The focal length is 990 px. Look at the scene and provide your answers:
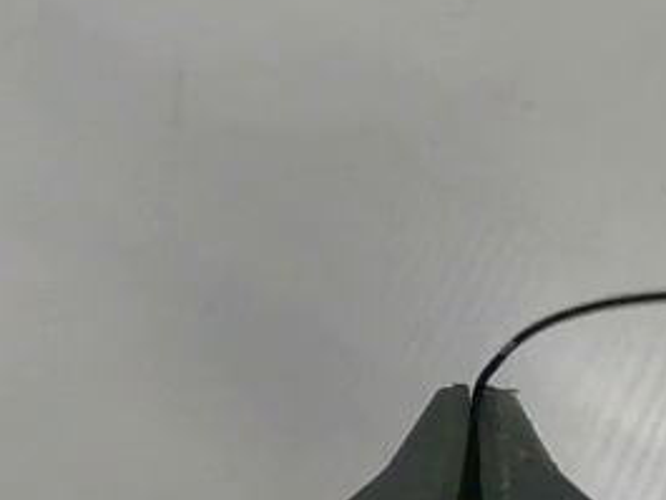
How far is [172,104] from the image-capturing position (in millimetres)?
308

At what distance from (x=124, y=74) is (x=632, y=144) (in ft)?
0.52

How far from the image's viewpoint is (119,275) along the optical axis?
0.31m

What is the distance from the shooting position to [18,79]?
31.5cm

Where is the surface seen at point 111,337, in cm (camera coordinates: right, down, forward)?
(-6.9, 2.8, 30.6)

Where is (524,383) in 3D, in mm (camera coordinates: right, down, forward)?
(55, 41, 287)

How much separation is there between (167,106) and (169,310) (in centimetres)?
6.3

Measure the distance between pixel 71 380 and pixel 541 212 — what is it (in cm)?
15.2

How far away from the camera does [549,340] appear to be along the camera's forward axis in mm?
287

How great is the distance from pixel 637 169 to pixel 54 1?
0.19m

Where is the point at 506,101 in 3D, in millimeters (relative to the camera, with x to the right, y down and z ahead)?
(51, -45, 294)

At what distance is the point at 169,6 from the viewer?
310mm

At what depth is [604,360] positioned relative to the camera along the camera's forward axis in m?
0.28

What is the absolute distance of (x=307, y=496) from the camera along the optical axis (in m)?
0.29

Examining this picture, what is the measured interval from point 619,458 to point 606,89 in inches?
4.44

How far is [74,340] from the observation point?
1.007 ft

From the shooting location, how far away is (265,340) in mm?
300

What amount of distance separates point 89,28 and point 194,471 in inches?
5.52
